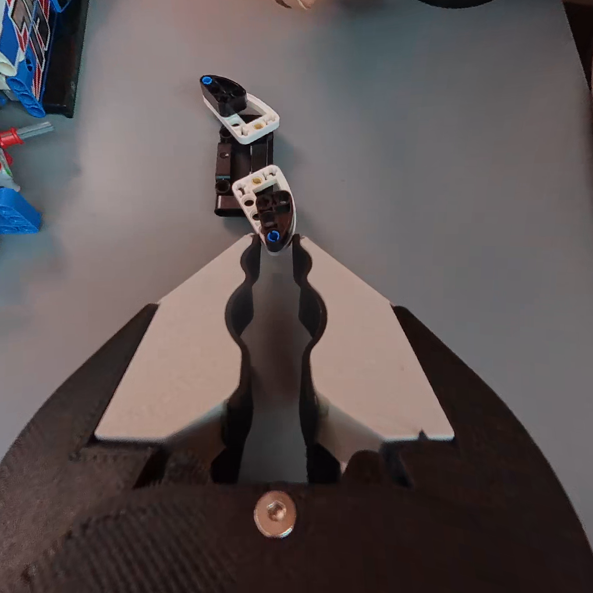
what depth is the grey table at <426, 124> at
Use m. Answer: Around 0.20 meters
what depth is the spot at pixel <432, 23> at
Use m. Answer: Around 0.22 meters
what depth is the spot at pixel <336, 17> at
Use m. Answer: Around 0.21 meters
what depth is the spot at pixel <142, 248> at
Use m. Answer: Around 0.15 meters
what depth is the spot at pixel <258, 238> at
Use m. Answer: Around 0.13 meters
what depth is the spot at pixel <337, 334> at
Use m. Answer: Around 0.09 meters
